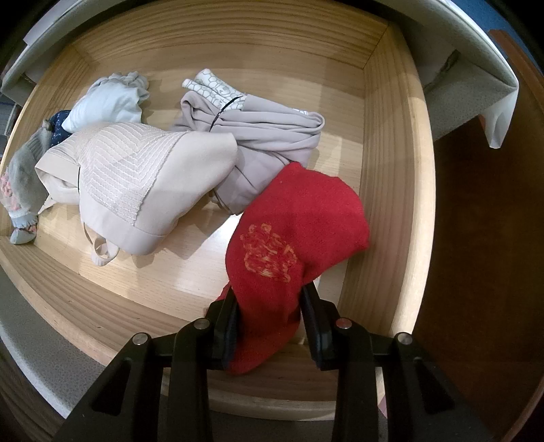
How far away does the spot at pixel (318, 303) sit from the point where this was shot in millimetres? Number only. Answer: 92
How do the wooden drawer at pixel (391, 170) and the spot at pixel (248, 359) compare, which is closer to the camera? Answer: spot at pixel (248, 359)
The spot at pixel (369, 261) vs the spot at pixel (329, 286): is the first one nearer the camera? Answer yes or no. Answer: Yes
Between the spot at pixel (415, 122) and the spot at pixel (329, 286), what's the distance in millimetres? Number only. Answer: 139
Tell me whether the spot at pixel (415, 122) is closer to the camera than the spot at pixel (233, 66). Answer yes or no. Answer: Yes
Check whether the distance from the camera to the spot at pixel (198, 327) is below 50 mm. Answer yes or no. Answer: No
Now find how far the spot at pixel (369, 261) is from the wooden drawer at pixel (391, 170). Measure in millimetres. Number only. Answer: 63
Judging from the image, how far is the spot at pixel (233, 66) from the spot at pixel (198, 327) in millimetres? Number only. Answer: 254
